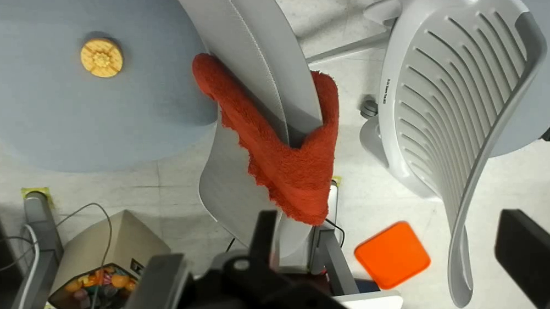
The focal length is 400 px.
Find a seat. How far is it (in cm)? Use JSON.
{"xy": [143, 106], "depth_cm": 84.8}
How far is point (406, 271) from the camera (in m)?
2.068
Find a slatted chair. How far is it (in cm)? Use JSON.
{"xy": [445, 89], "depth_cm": 70.0}
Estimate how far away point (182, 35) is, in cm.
80.1
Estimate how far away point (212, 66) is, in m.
0.570
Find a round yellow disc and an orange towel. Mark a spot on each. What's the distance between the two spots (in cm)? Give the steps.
Round yellow disc: pixel (103, 57), depth ≈ 76.1 cm
Orange towel: pixel (296, 174), depth ≈ 50.4 cm
Offset across the image ≈ 44.1 cm
Depth offset = 76.1 - 50.4 = 25.7 cm
Straight-line distance = √(offset across the image² + depth offset²) = √(44.1² + 25.7²) = 51.0 cm
